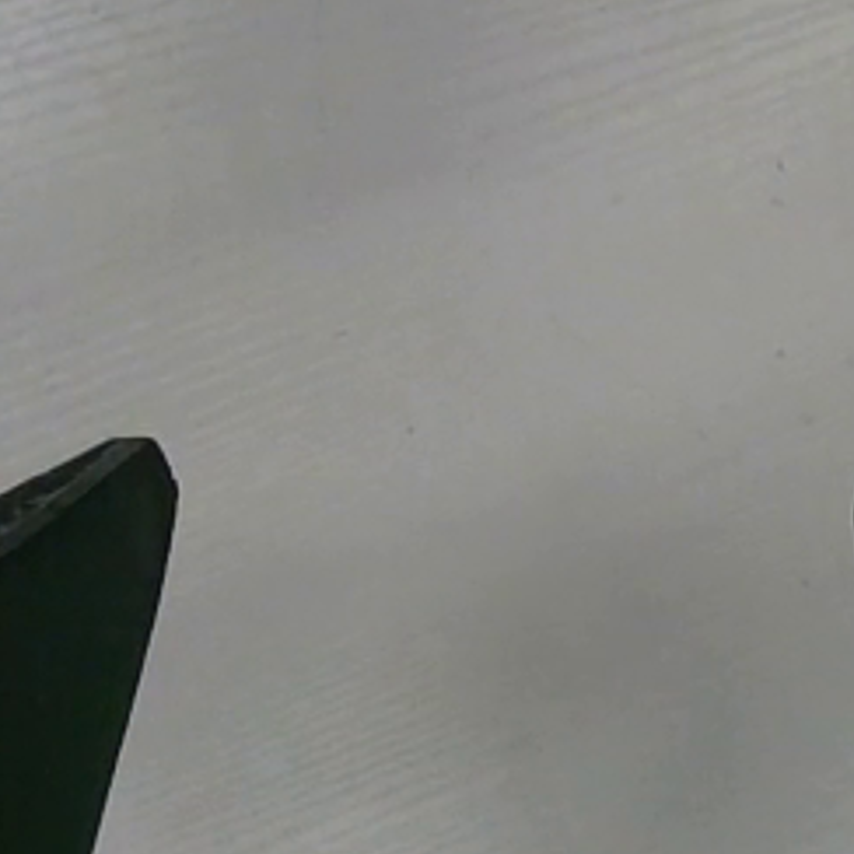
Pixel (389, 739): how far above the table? approximately 0.0cm
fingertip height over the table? approximately 15.4cm
